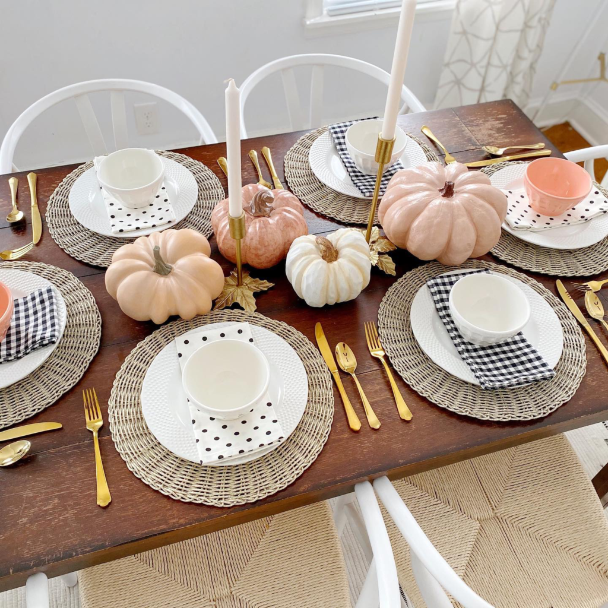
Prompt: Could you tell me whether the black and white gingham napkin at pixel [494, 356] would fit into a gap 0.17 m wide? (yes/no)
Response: yes

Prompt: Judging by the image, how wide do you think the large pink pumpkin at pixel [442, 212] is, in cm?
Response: 23.0

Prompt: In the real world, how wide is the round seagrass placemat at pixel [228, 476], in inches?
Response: 13.9

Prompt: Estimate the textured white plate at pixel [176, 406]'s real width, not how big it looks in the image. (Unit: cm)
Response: 27.8

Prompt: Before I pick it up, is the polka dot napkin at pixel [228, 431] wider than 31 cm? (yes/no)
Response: no

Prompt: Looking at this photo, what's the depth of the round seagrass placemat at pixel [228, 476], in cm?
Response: 139.6

